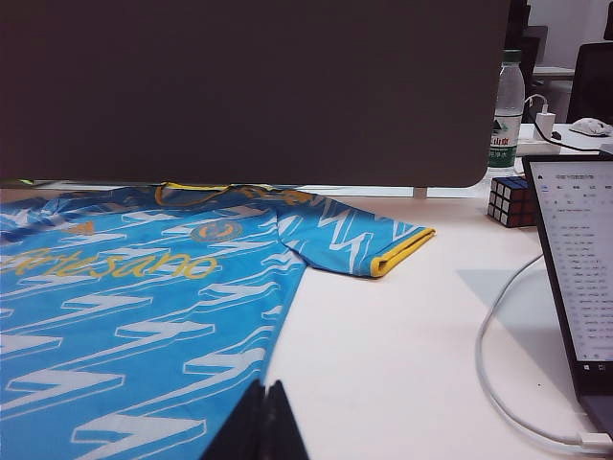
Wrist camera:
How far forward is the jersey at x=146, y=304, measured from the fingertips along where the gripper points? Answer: 28.7 cm forward.
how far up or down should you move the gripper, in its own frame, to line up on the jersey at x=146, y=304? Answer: 22.8 cm down.
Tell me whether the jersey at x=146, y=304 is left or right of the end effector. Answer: Left.
